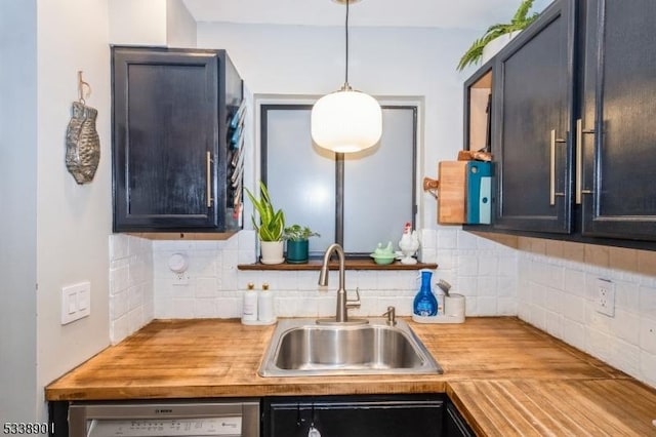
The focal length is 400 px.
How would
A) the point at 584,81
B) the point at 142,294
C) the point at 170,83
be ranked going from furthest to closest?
the point at 142,294 > the point at 170,83 > the point at 584,81

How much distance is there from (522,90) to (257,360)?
130cm

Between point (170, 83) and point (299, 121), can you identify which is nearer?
point (170, 83)

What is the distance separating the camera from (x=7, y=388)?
114 centimetres

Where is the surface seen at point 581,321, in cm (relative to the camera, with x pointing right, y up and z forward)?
(95, -39, 151)

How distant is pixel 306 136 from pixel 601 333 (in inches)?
59.9

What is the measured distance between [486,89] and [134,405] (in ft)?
6.19

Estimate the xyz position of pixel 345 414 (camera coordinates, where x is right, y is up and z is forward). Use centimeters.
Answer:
(6, -61, 125)

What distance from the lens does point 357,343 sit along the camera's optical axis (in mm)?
1799

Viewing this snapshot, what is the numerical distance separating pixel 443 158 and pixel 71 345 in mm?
1706

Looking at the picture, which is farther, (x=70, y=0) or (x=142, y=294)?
(x=142, y=294)

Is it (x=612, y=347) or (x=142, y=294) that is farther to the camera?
(x=142, y=294)

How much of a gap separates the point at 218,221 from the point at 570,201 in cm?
118

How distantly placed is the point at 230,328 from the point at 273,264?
35 cm

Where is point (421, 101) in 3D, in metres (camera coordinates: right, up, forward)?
(0.47, 0.59, 2.04)

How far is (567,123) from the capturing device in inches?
43.3

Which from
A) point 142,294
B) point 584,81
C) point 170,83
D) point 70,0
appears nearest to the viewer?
point 584,81

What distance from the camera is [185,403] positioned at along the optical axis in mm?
1219

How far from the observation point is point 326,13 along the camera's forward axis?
1854 mm

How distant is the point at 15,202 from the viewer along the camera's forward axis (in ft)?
3.69

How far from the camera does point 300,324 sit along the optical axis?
184cm

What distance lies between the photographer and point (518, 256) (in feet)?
6.53

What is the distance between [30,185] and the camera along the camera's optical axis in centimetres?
113
